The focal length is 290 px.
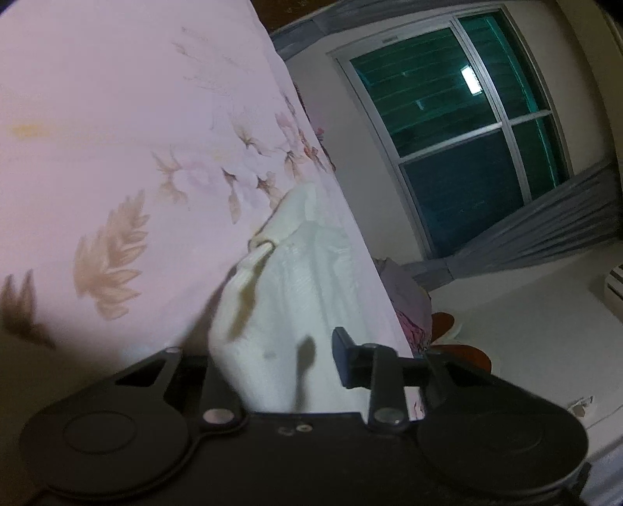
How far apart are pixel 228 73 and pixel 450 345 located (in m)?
1.836

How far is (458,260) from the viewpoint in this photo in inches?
70.66

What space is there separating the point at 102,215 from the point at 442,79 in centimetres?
207.4

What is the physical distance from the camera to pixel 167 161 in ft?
0.389

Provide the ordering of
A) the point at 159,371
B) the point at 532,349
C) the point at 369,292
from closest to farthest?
the point at 159,371
the point at 369,292
the point at 532,349

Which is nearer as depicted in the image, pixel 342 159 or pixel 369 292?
pixel 369 292

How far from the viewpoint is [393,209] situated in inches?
72.78

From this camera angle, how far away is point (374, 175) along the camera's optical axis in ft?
5.857

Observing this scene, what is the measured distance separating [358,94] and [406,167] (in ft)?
1.896

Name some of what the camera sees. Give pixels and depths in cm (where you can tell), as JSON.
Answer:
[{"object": "window", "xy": [467, 116]}, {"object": "white garment", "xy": [296, 289], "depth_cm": 16.4}]

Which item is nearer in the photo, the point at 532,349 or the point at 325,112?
the point at 532,349

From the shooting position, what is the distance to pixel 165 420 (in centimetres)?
5.4

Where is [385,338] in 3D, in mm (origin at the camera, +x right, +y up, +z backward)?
(117, -107, -403)

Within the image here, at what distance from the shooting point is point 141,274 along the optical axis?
0.292 ft

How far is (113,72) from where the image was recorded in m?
0.090

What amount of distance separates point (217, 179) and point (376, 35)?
1.965 metres

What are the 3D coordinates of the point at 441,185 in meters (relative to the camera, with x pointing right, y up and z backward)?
(0.921, 0.539, -1.749)

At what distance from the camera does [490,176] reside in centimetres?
162.9
